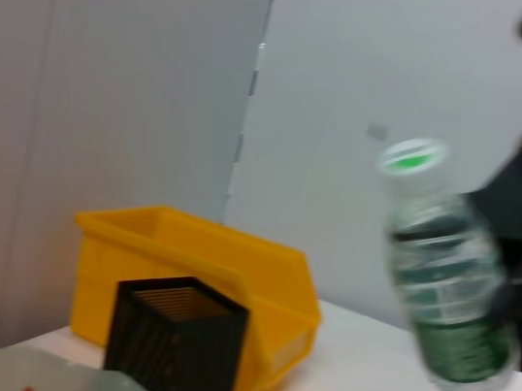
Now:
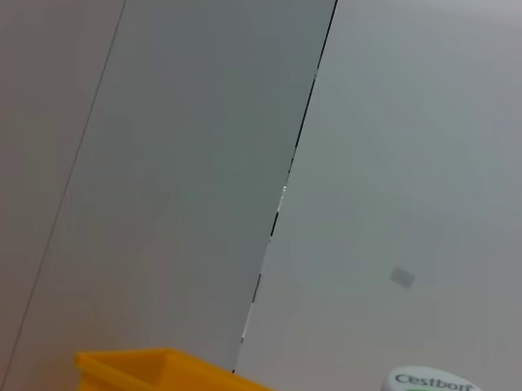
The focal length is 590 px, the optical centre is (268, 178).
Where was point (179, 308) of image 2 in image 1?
[167, 170]
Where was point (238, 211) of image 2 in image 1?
[216, 75]
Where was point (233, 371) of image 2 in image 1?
[222, 223]
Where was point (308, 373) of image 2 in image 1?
[290, 221]
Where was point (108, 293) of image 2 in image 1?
[98, 159]
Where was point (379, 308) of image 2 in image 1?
[355, 160]
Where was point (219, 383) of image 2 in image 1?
[209, 233]
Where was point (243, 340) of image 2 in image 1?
[229, 196]
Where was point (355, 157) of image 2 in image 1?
[331, 15]
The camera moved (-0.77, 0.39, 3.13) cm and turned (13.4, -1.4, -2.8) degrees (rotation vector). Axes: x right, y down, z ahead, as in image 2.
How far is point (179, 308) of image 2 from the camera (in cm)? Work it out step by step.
Same point in image 1: (167, 170)
Lens distortion: small
Without the rotation = (167, 170) rotated by (-13.4, 1.4, 2.8) degrees = (177, 305)
Parallax in y = 305 - 308 = -3 px, too small to triangulate
Depth by eye ≈ 69.7 cm
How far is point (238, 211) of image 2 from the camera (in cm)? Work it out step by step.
Same point in image 1: (216, 75)
Lens distortion: small
Without the rotation = (216, 75) rotated by (-13.4, 1.4, 2.8) degrees = (233, 212)
Parallax in x = 233 - 238 = -5 px, too small to triangulate
Depth by eye ≈ 77.0 cm
